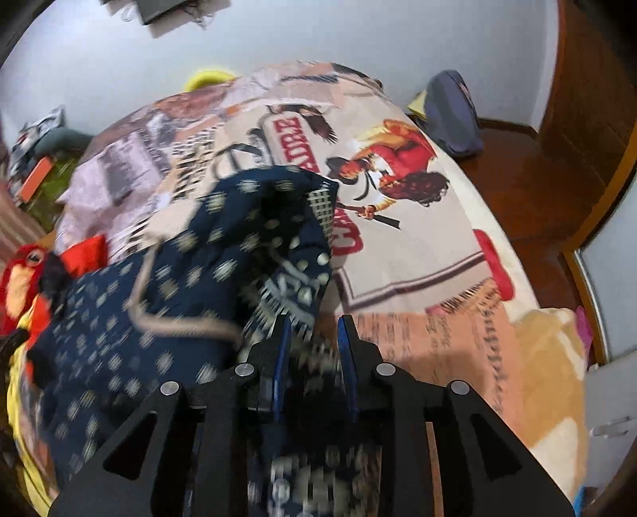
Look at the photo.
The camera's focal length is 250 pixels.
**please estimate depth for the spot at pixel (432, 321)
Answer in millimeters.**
167

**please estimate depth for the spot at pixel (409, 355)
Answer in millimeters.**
156

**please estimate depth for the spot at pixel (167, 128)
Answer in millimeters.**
406

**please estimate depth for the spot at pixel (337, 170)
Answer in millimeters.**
304

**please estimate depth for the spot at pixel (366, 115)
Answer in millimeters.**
326

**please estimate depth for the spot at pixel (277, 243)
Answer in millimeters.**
171

